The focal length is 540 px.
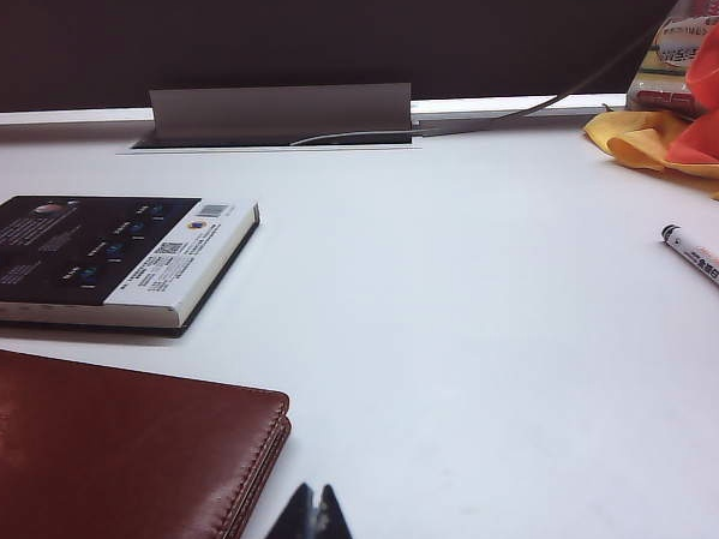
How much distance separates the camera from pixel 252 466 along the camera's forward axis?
24.8cm

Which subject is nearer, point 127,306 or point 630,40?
point 127,306

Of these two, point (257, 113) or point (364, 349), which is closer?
point (364, 349)

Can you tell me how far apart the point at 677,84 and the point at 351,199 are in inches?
15.65

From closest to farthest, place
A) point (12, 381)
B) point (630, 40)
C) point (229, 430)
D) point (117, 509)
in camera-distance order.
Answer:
point (117, 509) < point (229, 430) < point (12, 381) < point (630, 40)

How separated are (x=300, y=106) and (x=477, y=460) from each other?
61.0 cm

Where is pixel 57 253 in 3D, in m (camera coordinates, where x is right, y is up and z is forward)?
(-0.235, 0.012, 0.427)

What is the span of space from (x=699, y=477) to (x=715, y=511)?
0.019 m

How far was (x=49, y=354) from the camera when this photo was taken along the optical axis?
0.359 metres

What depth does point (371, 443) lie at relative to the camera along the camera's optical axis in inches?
11.12

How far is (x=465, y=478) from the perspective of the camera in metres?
0.261

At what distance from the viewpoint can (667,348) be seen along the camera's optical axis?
33.5cm

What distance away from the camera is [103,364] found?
34.8cm

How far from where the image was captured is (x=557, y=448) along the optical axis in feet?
0.900

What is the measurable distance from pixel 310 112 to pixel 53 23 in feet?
1.219

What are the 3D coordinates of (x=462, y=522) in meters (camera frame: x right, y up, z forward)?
(0.046, -0.112, 0.242)

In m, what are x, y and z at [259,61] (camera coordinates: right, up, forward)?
(-0.139, 0.289, 0.765)

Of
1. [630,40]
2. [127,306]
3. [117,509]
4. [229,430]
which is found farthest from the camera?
[630,40]

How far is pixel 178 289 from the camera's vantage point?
1.236 ft

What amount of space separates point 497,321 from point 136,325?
0.802 feet

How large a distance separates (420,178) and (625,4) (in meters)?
0.374

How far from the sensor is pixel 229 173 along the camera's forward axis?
632 millimetres

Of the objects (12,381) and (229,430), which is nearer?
(229,430)
